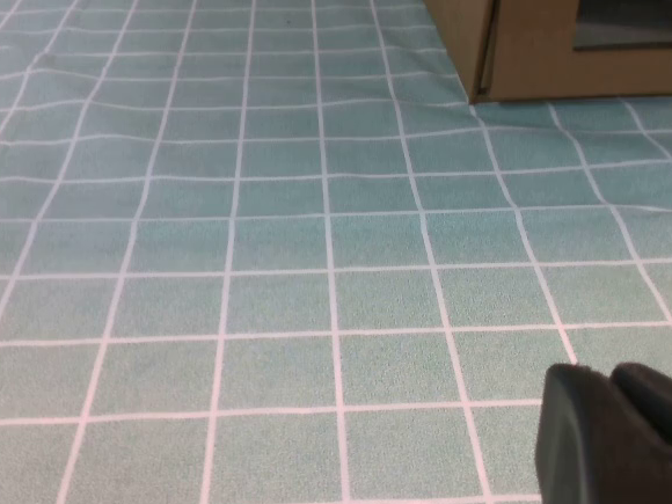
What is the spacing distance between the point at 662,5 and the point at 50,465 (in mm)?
418

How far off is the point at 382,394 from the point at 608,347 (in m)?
0.098

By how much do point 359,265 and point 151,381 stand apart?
0.362 feet

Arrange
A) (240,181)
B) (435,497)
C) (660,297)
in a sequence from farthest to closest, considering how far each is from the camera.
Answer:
(240,181) > (660,297) > (435,497)

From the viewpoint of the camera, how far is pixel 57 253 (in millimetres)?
342

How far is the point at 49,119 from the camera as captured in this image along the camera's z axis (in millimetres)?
440

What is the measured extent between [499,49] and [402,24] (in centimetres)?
14.9

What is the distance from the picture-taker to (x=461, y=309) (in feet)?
1.024

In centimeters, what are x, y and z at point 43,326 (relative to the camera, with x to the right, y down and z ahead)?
(-12.6, 3.2, 30.5)

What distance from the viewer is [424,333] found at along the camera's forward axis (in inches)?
11.85

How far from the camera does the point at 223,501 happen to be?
0.790 feet

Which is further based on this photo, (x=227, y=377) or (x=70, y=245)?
(x=70, y=245)

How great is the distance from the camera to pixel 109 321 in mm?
307

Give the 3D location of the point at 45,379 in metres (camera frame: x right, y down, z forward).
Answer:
(-0.116, 0.051, 0.282)

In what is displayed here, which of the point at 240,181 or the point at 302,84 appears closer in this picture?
the point at 240,181

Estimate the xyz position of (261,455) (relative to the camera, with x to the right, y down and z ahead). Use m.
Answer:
(-0.027, 0.074, 0.255)

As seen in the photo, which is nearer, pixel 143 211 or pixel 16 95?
pixel 143 211

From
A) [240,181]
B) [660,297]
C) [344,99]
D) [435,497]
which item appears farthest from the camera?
[344,99]

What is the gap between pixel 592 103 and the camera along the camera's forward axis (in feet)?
1.481

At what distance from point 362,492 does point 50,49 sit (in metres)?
0.419

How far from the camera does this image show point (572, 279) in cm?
32.6

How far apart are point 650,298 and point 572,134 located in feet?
0.459

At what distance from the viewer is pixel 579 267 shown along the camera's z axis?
33.3 cm
